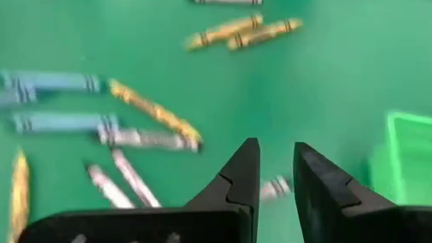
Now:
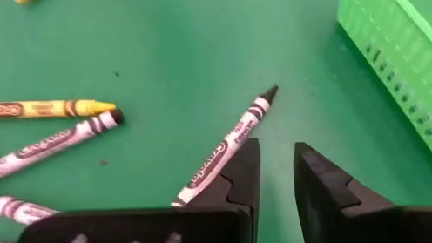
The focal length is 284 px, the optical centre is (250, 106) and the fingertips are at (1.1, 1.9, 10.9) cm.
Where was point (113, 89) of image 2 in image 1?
[206, 121]
